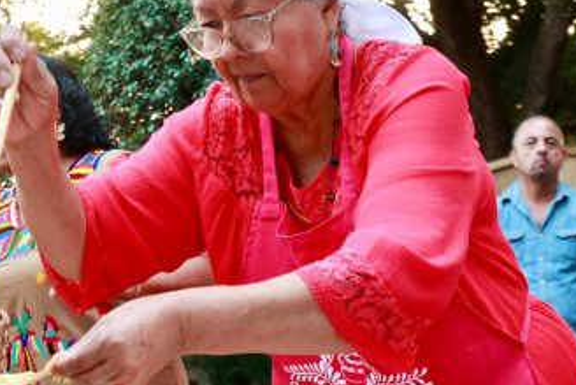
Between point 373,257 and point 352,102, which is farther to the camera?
point 352,102

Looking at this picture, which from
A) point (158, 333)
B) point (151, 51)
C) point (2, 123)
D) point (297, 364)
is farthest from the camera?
point (151, 51)

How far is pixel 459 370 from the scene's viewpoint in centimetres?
150

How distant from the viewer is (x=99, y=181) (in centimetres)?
174

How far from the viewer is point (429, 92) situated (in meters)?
1.46

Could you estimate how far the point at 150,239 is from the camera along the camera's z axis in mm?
1768

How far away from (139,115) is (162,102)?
0.26 meters

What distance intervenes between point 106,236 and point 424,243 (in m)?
0.71

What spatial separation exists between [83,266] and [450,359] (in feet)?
2.27

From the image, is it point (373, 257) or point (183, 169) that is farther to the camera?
point (183, 169)

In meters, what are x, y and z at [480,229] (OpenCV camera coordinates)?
(0.32, 0.06, 1.58)

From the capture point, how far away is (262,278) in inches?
66.2

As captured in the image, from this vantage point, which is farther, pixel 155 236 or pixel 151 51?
pixel 151 51

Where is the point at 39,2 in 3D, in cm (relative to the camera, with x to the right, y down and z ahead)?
(-196, -150, 723)

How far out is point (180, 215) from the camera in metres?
1.78

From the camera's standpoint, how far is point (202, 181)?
173cm

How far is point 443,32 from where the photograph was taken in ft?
22.0

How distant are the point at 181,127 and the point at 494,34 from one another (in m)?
6.13

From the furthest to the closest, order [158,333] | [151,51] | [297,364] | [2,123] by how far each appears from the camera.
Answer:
[151,51], [297,364], [2,123], [158,333]

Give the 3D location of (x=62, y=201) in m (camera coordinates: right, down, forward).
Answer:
(-0.40, 0.01, 1.62)

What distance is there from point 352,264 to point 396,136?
1.03ft

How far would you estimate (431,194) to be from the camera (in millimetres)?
1302

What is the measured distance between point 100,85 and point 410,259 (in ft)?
20.1
